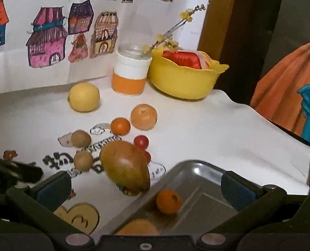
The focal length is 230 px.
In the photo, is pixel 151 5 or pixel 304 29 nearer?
pixel 151 5

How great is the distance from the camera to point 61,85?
1.442 ft

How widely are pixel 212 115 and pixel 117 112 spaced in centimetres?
22.8

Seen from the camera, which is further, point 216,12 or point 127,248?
point 216,12

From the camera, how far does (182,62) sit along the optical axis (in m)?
0.547

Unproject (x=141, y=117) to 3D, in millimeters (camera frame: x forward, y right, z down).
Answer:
(402, -22, -14)

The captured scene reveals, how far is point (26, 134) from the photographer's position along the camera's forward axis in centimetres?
32.7

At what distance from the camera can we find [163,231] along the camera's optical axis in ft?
0.788

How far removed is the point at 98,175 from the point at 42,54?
0.794ft

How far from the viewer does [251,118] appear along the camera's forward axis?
0.577m

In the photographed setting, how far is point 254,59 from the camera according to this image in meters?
0.789

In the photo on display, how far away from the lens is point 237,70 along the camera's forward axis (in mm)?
839

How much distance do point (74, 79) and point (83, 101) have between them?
7.6 centimetres

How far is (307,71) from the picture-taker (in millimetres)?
680

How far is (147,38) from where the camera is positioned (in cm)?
58.9

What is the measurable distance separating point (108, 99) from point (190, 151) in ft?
0.707

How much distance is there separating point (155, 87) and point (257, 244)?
58.0 centimetres

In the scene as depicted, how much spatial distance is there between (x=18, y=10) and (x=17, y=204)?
35.2 cm

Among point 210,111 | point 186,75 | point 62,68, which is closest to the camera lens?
point 62,68

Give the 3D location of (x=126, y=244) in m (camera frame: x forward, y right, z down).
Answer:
(0.055, -0.007, 0.031)

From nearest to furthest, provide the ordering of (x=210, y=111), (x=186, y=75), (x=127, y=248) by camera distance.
1. (x=127, y=248)
2. (x=186, y=75)
3. (x=210, y=111)

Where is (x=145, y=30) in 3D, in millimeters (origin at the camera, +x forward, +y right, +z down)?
(569, -23, -246)

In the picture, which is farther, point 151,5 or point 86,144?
point 151,5
